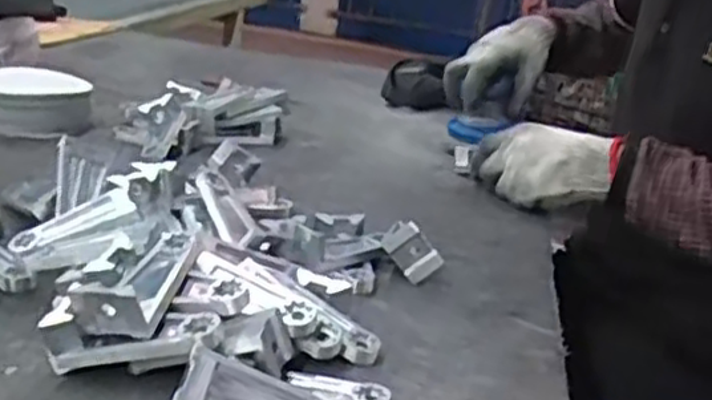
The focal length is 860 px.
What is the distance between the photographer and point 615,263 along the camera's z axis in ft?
3.321

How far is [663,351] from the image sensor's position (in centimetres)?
98.6

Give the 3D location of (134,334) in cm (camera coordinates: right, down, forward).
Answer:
(-12.6, 7.7, 49.9)

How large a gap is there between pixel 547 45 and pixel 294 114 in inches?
13.78

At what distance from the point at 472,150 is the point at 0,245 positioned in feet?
1.735

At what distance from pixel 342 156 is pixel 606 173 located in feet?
1.057

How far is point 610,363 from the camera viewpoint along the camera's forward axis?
1.022 meters

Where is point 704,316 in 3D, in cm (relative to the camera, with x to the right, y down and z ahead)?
(39.3, 13.2, 94.7)

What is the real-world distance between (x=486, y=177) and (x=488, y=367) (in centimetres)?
39.3

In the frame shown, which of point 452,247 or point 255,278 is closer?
point 255,278

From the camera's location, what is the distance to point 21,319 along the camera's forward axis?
0.574m

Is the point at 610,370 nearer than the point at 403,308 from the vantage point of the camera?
No

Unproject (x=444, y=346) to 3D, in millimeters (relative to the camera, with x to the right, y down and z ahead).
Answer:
(62, 103, 602)

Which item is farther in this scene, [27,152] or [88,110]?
[88,110]

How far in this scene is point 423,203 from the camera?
923 millimetres

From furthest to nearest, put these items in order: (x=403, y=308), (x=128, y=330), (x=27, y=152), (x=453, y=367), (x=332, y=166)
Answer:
(x=332, y=166) → (x=27, y=152) → (x=403, y=308) → (x=453, y=367) → (x=128, y=330)

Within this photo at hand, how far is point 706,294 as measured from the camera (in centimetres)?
93.8

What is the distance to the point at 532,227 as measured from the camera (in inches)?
34.59

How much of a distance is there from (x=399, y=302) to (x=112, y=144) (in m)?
0.450

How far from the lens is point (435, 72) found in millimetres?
1300

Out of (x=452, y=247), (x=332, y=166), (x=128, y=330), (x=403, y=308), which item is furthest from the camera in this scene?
(x=332, y=166)

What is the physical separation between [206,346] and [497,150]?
50.7 cm

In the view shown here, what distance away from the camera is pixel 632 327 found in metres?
0.993
